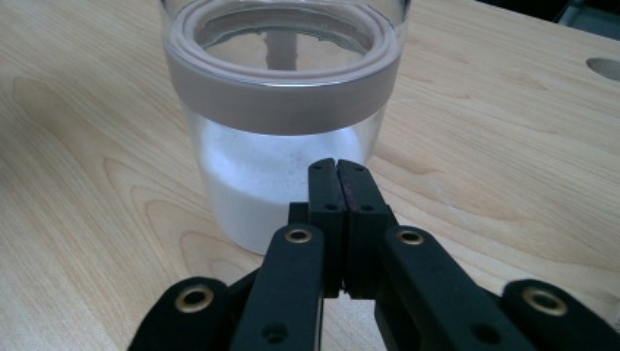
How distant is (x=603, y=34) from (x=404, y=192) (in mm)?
1555

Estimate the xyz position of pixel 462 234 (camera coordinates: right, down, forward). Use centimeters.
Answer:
(7.9, 3.1, 16.4)

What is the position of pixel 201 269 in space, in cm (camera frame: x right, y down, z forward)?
(-4.9, 4.2, 14.2)

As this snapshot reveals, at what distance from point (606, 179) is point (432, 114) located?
113 millimetres

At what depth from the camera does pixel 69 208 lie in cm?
16.1

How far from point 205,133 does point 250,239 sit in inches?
2.09

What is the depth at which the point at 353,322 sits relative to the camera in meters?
0.131

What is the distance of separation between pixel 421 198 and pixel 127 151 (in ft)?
0.575

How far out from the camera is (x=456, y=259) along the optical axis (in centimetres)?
15.3

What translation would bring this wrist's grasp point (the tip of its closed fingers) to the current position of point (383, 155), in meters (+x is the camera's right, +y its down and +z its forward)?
(0.038, -0.019, 0.088)

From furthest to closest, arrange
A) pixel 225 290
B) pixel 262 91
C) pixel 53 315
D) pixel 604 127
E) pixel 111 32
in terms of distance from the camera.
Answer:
pixel 111 32
pixel 604 127
pixel 53 315
pixel 262 91
pixel 225 290

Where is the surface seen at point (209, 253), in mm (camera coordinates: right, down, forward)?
(-47, 37, 148)

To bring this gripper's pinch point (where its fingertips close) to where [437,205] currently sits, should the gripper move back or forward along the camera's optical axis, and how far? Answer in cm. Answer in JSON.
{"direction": "forward", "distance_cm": 6.3}

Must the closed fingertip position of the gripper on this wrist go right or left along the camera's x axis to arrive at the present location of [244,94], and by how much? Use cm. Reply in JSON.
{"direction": "left", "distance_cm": 2.6}

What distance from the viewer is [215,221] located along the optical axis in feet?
0.524

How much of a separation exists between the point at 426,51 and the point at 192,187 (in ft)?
0.827

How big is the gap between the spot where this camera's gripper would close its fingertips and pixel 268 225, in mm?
30

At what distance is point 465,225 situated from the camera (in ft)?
0.550

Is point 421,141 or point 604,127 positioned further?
point 604,127

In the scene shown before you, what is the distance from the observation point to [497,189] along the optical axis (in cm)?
18.7

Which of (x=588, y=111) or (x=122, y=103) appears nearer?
(x=122, y=103)

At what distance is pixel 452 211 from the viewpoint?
0.174m

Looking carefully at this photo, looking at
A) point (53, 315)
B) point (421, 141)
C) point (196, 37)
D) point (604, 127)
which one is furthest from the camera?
point (604, 127)

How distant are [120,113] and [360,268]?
206 millimetres

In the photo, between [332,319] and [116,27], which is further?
[116,27]

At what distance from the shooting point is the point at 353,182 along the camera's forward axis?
3.65 inches

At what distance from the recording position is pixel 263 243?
0.453ft
